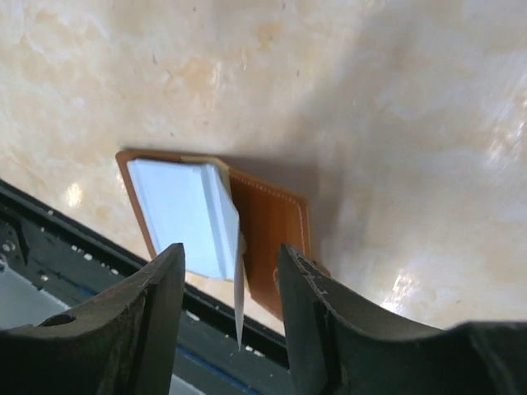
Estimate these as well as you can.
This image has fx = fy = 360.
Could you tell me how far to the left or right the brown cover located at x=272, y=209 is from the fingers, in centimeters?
2.3 to the right

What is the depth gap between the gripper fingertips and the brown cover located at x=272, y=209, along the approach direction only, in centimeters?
5.0

